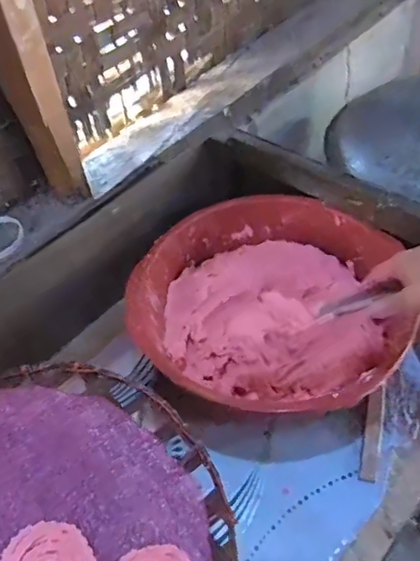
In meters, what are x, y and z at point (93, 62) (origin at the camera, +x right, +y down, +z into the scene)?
(-0.198, -0.369, 0.916)

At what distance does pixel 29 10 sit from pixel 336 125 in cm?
65.8

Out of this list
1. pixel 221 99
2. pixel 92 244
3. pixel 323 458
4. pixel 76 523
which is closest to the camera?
pixel 76 523

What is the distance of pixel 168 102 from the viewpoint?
111.4cm

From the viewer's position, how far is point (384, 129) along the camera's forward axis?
1.028 m

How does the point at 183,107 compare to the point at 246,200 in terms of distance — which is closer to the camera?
the point at 246,200

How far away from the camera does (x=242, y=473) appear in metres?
0.672

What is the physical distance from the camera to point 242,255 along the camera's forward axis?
0.821 metres

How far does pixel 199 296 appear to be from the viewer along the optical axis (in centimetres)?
79.2

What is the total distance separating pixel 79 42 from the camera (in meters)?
0.874

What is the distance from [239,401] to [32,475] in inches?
9.64

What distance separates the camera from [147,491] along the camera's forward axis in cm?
46.8

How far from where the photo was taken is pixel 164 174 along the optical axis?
0.885 metres

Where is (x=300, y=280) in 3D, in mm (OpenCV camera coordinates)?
(136, 0, 793)

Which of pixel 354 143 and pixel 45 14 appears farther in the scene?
pixel 354 143

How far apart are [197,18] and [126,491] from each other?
0.928 metres

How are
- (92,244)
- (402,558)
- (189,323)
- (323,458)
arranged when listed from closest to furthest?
(323,458), (189,323), (92,244), (402,558)

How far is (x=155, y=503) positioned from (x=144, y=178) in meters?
0.567

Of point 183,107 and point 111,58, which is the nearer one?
point 111,58

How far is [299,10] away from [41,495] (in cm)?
124.1

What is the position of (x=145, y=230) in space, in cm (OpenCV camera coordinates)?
(-11.0, -8.5, 90.9)

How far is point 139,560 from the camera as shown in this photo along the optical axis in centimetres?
42.7

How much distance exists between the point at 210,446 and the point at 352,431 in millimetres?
191
